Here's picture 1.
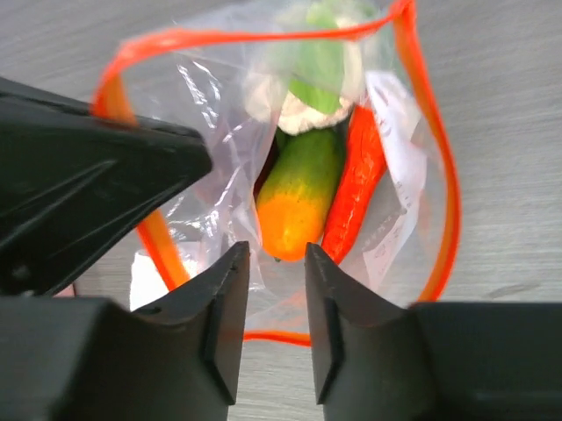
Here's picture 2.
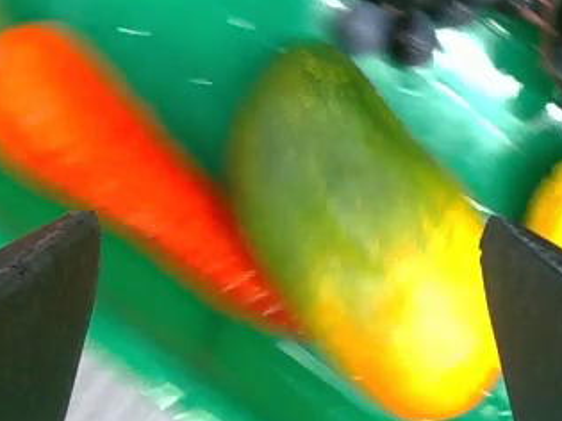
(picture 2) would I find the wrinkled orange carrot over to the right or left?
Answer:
left
